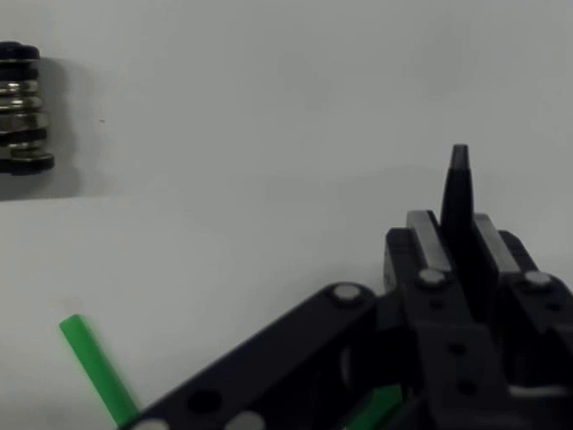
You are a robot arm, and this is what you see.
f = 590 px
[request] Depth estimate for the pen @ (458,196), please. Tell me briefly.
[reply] Measured from the camera, the pen @ (458,196) is 6.6 inches away.
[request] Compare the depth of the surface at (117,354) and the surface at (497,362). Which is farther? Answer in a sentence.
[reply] Depth comparison of the surface at (117,354) and the surface at (497,362): the farther is the surface at (117,354).
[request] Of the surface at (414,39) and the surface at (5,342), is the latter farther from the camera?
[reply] Yes
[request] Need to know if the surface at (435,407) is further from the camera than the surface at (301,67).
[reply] No
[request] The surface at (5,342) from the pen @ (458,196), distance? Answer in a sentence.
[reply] A string stretched from the surface at (5,342) to the pen @ (458,196) would measure 7.4 inches.
